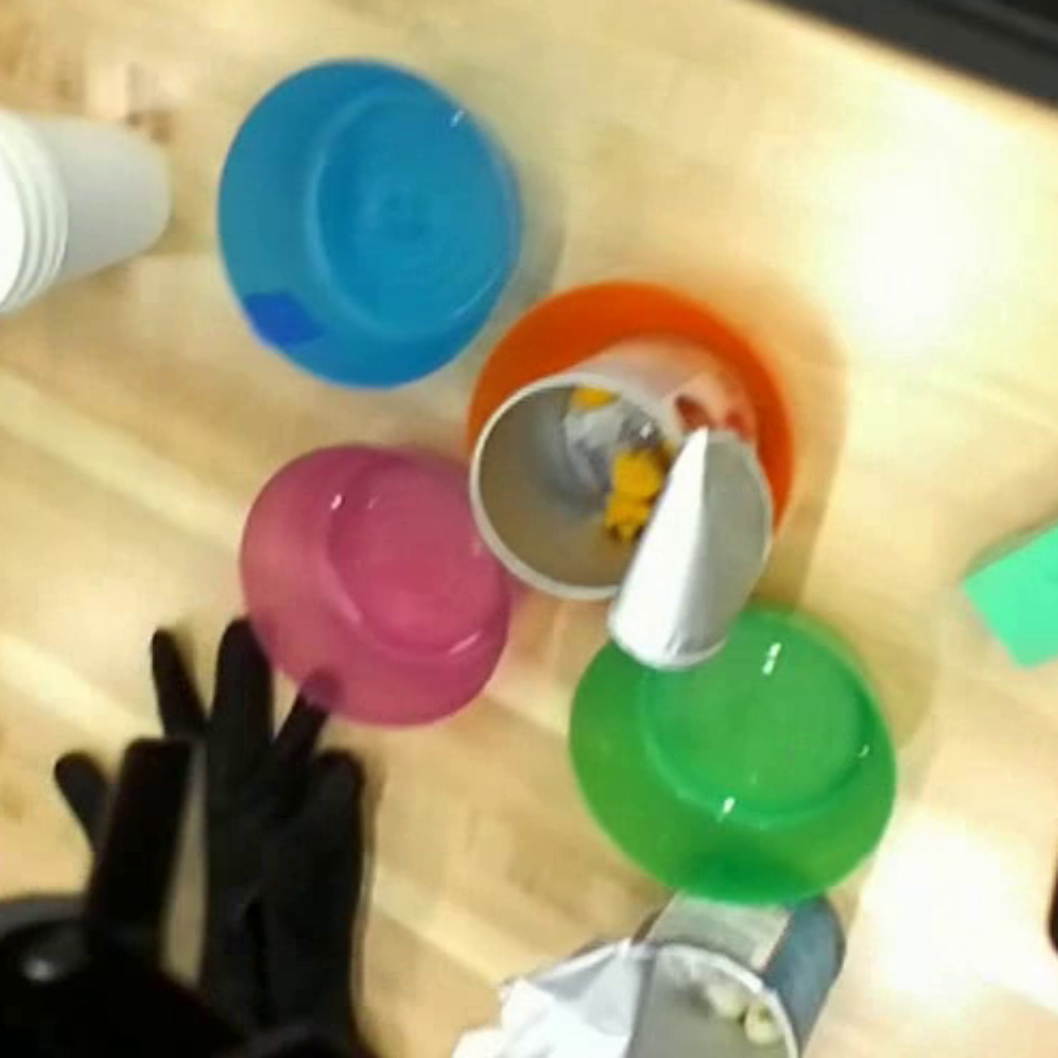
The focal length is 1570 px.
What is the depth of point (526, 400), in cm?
54.0
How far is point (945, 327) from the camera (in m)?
0.531
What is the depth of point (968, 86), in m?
0.506
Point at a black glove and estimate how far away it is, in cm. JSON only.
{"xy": [262, 823], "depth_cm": 69.6}
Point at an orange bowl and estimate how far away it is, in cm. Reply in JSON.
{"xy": [638, 318], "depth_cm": 54.4}
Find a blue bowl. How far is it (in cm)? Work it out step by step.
Pixel: (370, 219)
Endpoints: (273, 348), (456, 104)
Apparent size = √((456 − 273)² + (348 − 104)²) = 305 px
Actual size ≈ 11.4 cm
Distance = focal length × actual size ÷ apparent size = 1570 × 11.4 ÷ 305 = 58.7 cm
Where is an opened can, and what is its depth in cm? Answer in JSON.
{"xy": [715, 1031], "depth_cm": 60.1}
